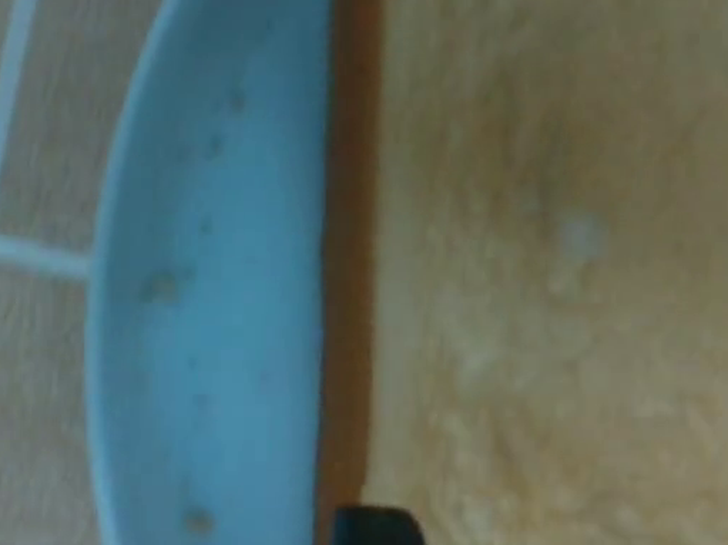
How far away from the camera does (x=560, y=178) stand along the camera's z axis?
0.17 meters

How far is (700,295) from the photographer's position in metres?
0.18

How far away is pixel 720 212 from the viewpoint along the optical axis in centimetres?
17.9

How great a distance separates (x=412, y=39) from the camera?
16.4 cm

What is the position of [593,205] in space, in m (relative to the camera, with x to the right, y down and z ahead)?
(0.030, -0.009, 0.171)

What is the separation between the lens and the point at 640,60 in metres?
0.18

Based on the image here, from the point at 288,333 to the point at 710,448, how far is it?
2.26 inches

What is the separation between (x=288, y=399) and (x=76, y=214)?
3.7 cm

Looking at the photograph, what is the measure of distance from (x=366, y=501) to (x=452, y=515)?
0.036ft

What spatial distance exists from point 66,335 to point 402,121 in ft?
0.17

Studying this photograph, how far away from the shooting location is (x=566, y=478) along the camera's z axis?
6.55 inches

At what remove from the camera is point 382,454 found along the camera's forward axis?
15.8 cm

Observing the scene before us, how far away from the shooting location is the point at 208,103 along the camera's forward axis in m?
0.16

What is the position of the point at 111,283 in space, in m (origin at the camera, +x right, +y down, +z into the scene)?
(-0.029, 0.001, 0.146)

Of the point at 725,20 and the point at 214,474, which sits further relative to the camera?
the point at 725,20

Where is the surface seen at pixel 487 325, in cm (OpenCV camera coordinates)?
(1.6, 0.7, 16.5)

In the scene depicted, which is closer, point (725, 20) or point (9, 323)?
point (9, 323)

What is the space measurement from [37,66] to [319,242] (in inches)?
1.74

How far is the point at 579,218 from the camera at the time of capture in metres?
0.17
